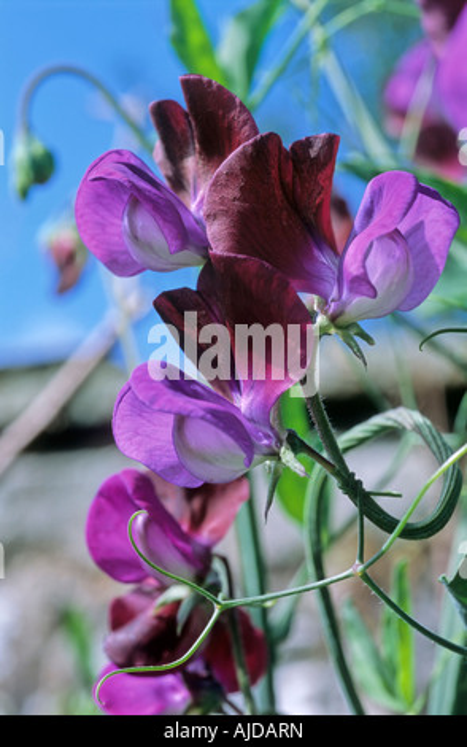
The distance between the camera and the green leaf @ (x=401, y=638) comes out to 316 millimeters.
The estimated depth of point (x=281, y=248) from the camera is 218 millimeters.
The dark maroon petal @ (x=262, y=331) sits 214 millimeters from the camera.
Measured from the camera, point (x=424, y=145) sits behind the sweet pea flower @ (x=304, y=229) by 189 millimeters.
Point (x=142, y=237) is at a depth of 226 millimeters.
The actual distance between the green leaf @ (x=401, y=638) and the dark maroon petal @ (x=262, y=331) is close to 125 millimeters.
